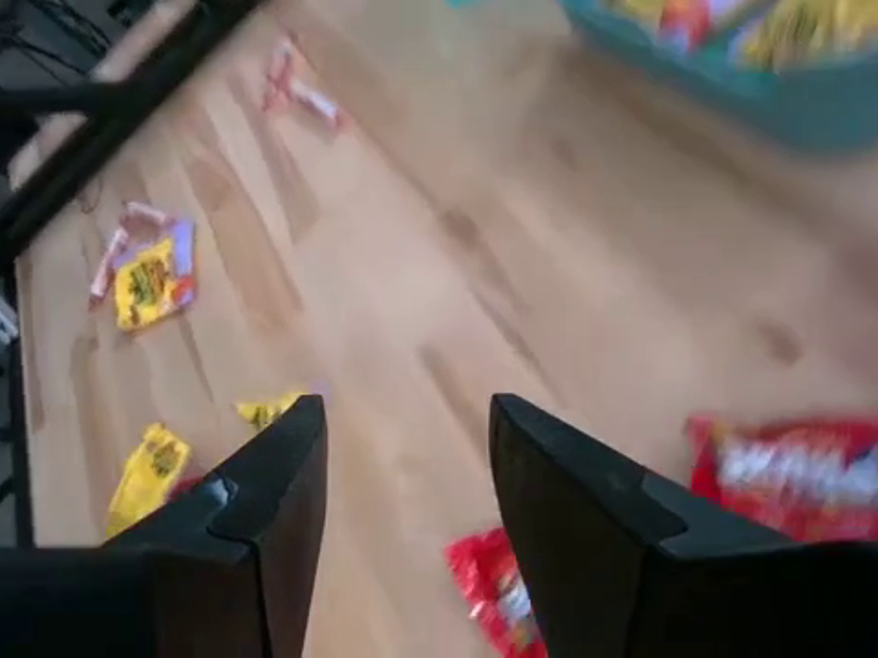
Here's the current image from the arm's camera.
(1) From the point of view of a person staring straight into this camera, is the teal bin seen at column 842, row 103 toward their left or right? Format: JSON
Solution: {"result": "left"}
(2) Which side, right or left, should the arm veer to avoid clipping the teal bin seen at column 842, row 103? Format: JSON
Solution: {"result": "left"}
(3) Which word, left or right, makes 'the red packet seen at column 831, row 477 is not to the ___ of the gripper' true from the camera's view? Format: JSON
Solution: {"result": "left"}
